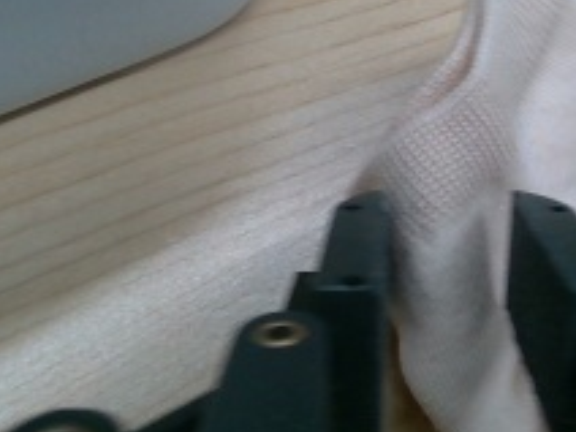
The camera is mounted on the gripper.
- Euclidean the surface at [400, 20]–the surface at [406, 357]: 102 millimetres
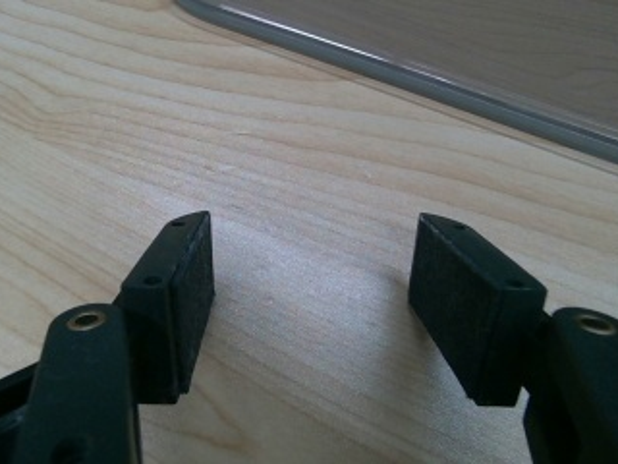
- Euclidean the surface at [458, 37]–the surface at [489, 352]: 128 millimetres
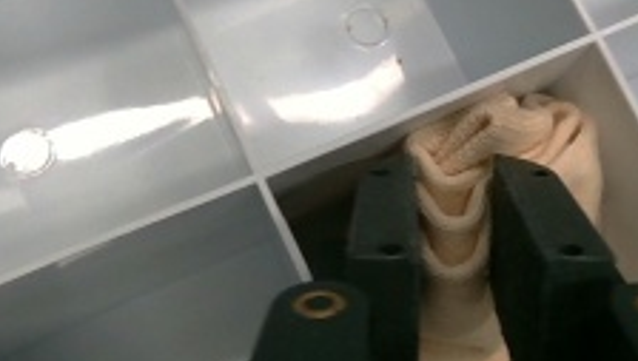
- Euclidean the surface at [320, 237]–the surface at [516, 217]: 74 millimetres
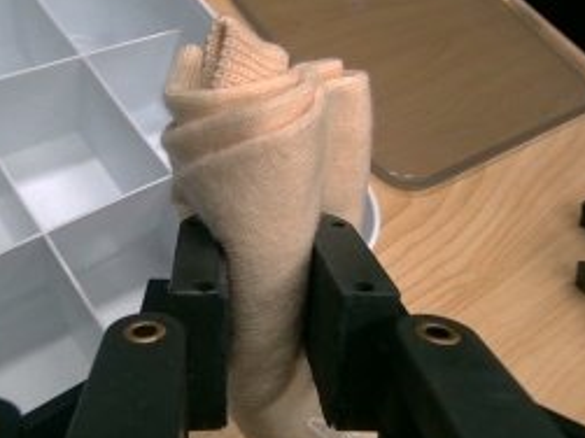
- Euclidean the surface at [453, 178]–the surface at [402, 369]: 324 millimetres
